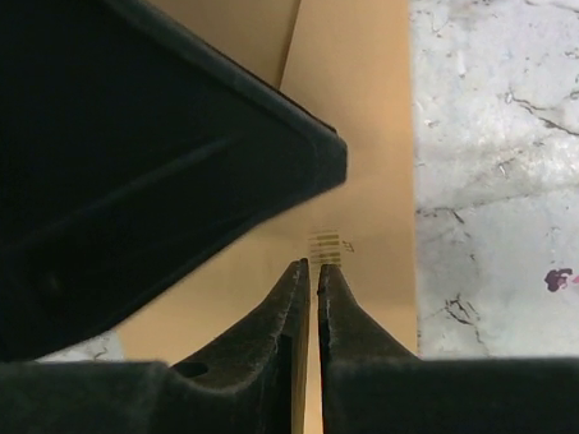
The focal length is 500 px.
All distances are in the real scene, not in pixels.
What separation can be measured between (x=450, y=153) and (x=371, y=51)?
3.8cm

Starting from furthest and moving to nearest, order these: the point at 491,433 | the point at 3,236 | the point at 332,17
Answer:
the point at 332,17, the point at 3,236, the point at 491,433

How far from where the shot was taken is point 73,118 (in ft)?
0.272

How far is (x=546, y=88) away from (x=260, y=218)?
3.47 inches

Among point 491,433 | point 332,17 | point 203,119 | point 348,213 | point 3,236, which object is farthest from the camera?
point 348,213

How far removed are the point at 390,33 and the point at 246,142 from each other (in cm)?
5.8

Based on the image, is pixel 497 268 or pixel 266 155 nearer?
pixel 266 155

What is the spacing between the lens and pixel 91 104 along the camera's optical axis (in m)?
0.083

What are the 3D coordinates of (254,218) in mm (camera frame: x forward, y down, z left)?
(117, 0, 8)

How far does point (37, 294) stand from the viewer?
87 mm

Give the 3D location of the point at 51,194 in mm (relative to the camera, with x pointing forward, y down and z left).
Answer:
(84, -4, 38)

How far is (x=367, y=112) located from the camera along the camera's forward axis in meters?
0.144

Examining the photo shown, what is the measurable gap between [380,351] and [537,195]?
0.093 m

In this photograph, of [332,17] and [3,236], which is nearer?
[3,236]

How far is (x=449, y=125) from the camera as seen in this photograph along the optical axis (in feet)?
0.467

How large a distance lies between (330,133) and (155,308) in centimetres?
10.2

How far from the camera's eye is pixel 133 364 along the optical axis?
0.118ft

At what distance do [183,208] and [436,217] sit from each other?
0.085 meters

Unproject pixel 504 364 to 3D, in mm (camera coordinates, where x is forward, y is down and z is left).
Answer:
(33, 10, -15)

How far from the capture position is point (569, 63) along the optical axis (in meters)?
0.130

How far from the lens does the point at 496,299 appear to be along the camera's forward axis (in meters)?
0.164

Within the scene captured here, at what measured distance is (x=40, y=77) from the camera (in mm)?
77
